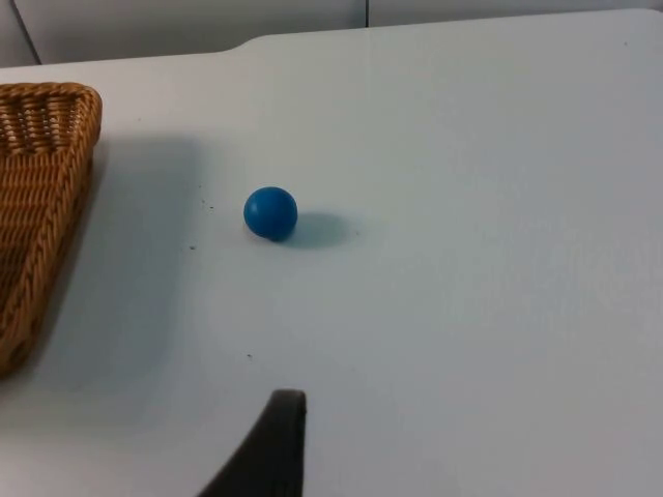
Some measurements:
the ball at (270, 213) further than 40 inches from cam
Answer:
No
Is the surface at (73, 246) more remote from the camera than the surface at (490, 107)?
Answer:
No
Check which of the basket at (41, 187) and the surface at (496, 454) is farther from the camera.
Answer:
basket at (41, 187)
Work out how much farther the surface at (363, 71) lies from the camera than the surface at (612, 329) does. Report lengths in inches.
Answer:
9
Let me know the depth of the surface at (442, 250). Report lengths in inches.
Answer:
20
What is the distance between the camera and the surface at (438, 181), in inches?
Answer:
22
